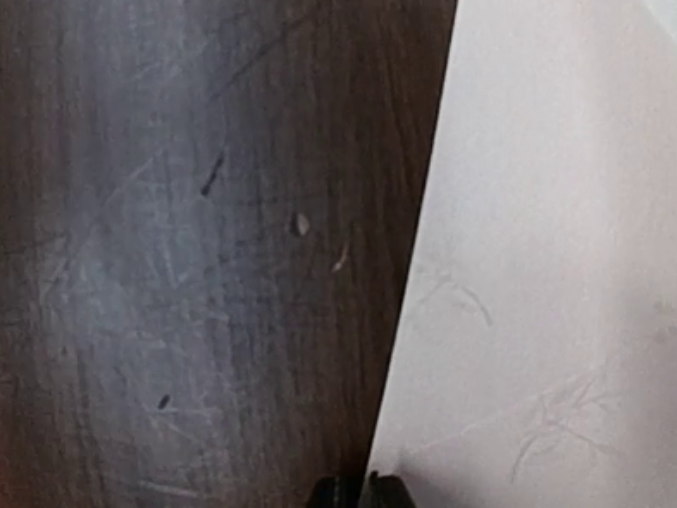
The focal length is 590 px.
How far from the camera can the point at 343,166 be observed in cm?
9.3

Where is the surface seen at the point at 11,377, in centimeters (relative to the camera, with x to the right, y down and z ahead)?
(-6.7, 2.7, 10.5)

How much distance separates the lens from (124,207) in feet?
0.322

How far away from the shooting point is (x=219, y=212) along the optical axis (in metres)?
0.096

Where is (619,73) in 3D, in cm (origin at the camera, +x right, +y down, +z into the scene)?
(4.5, -2.8, 8.2)

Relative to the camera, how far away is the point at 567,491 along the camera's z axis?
93 mm

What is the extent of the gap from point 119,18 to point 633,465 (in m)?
0.122

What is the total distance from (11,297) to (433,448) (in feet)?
0.276

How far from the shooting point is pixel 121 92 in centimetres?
9.6

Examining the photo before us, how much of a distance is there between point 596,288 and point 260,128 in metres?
0.060

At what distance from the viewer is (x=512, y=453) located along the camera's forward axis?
0.093 metres

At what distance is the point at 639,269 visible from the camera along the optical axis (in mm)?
86

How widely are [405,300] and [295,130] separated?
1.29 inches

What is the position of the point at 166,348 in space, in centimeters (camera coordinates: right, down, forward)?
(-3.0, 1.7, 10.0)

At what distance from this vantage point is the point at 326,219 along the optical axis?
94mm

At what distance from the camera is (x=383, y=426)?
9.7cm
